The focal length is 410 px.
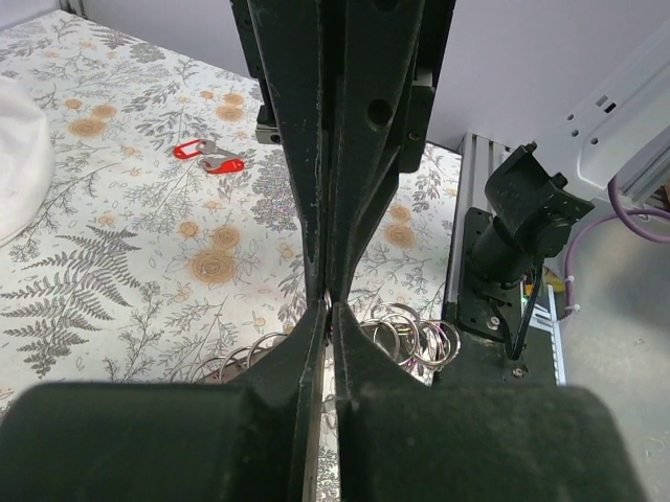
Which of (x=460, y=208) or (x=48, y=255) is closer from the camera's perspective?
(x=48, y=255)

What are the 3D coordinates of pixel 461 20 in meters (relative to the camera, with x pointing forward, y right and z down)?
(0.589, 0.181, -0.345)

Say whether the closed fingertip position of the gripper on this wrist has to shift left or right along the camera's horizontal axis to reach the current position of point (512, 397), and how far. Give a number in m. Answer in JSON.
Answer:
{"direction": "right", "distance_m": 0.018}

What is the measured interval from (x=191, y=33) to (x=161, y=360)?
602 millimetres

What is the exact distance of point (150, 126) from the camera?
0.524m

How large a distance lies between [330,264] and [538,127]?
65.8cm

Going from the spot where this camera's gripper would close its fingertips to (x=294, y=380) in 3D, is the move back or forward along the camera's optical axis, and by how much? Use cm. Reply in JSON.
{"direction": "back", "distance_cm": 7.0}

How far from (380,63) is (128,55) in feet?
2.166

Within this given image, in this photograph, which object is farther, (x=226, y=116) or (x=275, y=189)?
(x=226, y=116)

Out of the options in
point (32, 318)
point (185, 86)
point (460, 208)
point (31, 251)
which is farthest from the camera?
point (185, 86)

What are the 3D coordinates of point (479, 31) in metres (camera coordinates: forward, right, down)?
(0.593, 0.210, -0.330)

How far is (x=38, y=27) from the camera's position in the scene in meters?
0.617

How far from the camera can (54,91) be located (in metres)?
0.527

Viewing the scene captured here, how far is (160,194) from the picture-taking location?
45.1 cm

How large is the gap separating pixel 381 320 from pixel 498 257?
0.147 metres

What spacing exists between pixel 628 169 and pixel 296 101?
72.8 centimetres

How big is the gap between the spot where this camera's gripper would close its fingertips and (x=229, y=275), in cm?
27.2

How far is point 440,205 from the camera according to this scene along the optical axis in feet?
1.807

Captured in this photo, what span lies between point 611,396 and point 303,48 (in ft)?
1.488

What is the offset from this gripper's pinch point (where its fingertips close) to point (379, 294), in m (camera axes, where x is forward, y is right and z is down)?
(0.278, 0.048, 0.021)

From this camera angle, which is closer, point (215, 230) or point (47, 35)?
point (215, 230)

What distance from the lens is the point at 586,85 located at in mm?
607

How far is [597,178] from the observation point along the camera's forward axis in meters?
0.348

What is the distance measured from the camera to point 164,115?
1.787 feet

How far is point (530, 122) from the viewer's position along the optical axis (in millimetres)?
668

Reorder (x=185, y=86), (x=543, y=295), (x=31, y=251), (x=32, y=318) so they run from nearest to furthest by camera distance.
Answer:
1. (x=32, y=318)
2. (x=31, y=251)
3. (x=543, y=295)
4. (x=185, y=86)

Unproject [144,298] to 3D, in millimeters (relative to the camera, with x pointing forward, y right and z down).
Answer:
(364, -173, 38)
